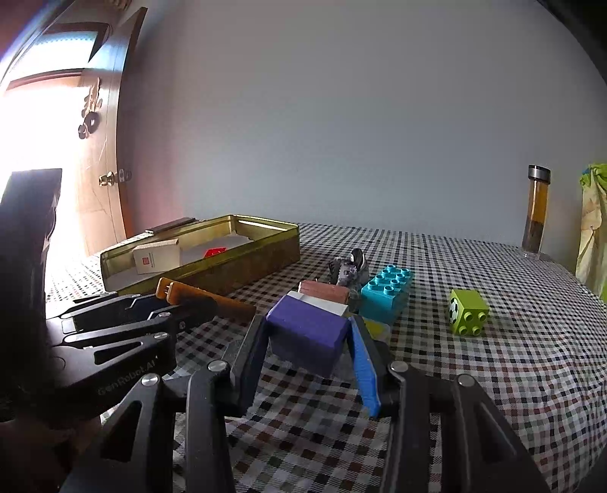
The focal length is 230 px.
**Estimate how far the point at (284, 71) lies from the point at (146, 154) in the physical scene.**
65.9 cm.

**Estimate how far the point at (346, 267) lies from the point at (288, 404) in the physical scene.**
16.5 cm.

**Estimate how far the point at (354, 432) lies from the point at (239, 258) in the physical scene.**
21.8 cm.

